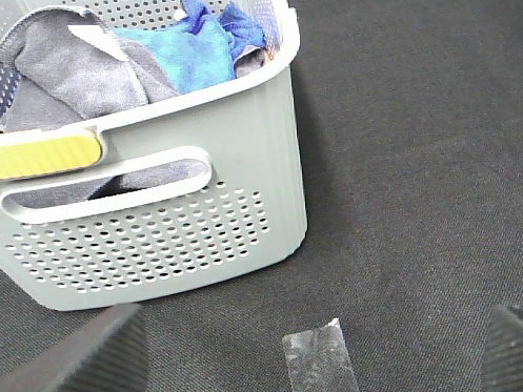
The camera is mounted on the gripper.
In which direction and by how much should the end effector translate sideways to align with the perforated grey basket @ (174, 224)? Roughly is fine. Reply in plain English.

Maybe 92 mm to the left.

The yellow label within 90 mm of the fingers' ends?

no

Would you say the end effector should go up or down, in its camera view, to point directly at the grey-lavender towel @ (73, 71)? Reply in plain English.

Head up to aim at the grey-lavender towel.

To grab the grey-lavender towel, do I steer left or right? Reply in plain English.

Going by the photo, left.

